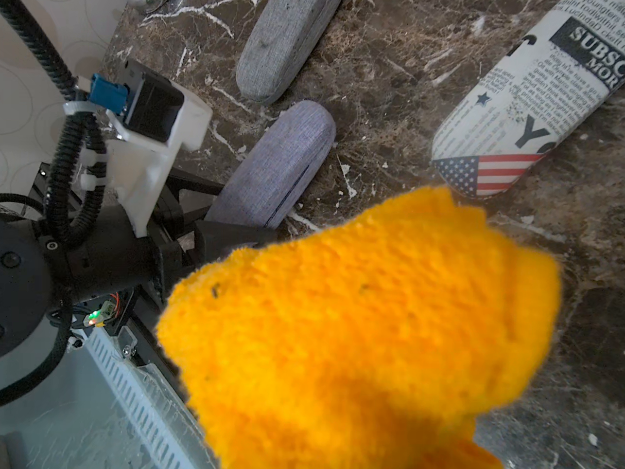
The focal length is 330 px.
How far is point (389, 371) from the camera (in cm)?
6.4
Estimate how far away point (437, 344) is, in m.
0.06
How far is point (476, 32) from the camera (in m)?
0.26
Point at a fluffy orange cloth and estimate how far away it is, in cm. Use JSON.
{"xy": [341, 342], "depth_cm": 6.5}
